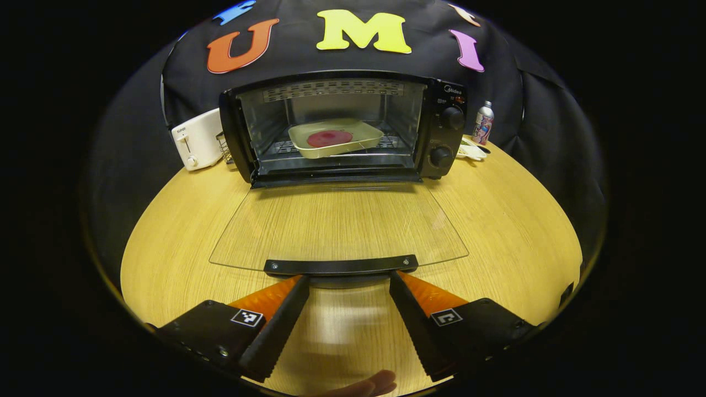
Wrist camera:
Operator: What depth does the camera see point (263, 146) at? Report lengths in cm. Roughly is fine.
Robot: Roughly 24 centimeters.
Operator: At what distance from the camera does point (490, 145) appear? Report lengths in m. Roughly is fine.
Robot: Around 0.43 meters.
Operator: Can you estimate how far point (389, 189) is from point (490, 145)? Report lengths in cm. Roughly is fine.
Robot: Close to 50 centimeters.
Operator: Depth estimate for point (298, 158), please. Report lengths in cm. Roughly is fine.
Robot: I'd estimate 25 centimeters.
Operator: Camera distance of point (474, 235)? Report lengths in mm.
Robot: Looks like 180 millimeters.
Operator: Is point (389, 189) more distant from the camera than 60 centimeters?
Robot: No.
